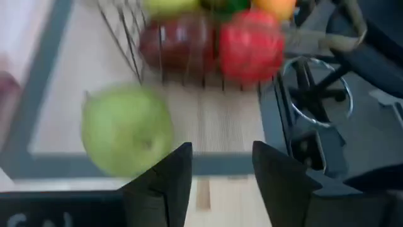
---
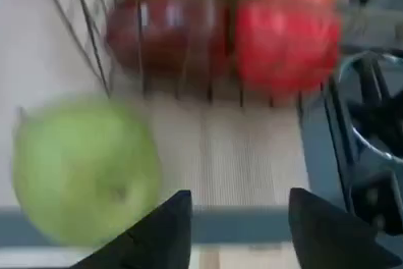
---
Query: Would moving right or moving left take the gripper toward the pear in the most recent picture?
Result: left
